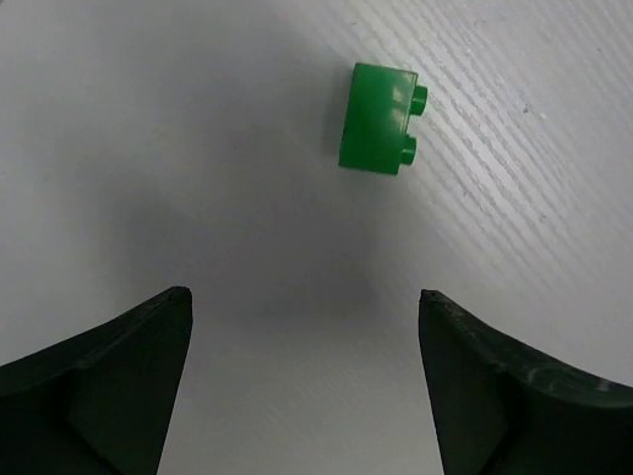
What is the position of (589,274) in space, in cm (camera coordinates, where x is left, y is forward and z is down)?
(-10.9, 18.9, 1.5)

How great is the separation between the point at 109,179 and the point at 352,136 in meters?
0.103

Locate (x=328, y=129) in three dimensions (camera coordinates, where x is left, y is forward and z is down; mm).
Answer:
(-5, 180, -40)

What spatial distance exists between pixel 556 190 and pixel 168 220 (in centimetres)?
15.2

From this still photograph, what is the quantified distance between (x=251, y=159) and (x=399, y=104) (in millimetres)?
65

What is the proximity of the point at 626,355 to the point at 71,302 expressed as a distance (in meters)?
0.237

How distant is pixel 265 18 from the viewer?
0.172 m

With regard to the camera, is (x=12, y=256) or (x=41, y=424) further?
(x=12, y=256)

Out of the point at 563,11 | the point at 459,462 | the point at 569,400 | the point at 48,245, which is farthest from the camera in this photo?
the point at 48,245

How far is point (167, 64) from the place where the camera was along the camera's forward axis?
0.178 meters

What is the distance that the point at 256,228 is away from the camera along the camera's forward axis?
0.633 ft

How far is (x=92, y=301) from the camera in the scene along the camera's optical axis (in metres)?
0.207

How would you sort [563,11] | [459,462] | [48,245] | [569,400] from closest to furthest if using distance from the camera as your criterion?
[569,400] → [459,462] → [563,11] → [48,245]

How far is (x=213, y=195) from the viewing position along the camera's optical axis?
19.0cm

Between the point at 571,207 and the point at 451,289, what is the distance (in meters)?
0.055

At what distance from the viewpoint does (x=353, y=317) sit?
7.90 inches

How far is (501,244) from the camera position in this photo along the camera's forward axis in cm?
18.8

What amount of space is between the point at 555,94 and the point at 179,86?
137 millimetres

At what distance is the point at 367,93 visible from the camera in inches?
5.72

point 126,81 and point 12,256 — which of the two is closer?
point 126,81

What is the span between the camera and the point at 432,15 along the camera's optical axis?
16.7 cm

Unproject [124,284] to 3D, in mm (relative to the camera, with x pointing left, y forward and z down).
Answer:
(81, 203, 20)

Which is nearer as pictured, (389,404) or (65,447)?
(65,447)
